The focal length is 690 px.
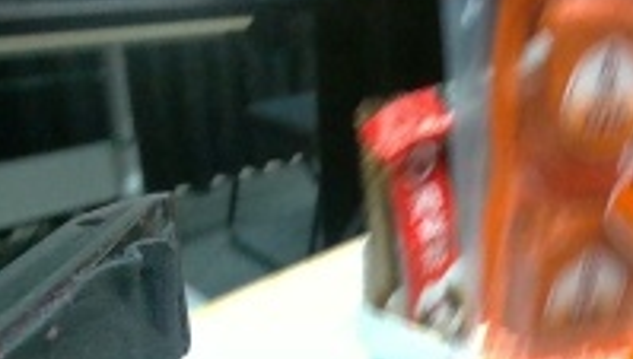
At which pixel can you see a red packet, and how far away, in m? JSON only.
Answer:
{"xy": [415, 204], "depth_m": 0.440}

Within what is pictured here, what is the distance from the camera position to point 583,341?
29.0 centimetres

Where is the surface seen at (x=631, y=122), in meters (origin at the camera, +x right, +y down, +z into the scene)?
(0.126, -0.023, 0.261)

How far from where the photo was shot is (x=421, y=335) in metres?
0.454

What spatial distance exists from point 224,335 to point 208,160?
2104 mm

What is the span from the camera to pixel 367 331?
19.50 inches

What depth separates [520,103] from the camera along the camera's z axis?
0.837 ft

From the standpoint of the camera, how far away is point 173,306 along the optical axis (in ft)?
0.291

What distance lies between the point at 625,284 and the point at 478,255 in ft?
0.223

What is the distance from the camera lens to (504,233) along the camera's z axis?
277 millimetres

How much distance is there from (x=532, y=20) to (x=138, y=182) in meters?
1.758

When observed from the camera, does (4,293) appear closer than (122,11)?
Yes

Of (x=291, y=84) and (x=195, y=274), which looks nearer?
(x=195, y=274)

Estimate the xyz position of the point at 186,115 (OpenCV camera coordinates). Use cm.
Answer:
(-43.6, -21.9, 253.7)

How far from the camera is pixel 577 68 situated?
0.821ft

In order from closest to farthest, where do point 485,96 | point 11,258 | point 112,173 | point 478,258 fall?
point 485,96 → point 478,258 → point 112,173 → point 11,258

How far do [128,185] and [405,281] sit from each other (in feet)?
5.053

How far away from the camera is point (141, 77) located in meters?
2.400
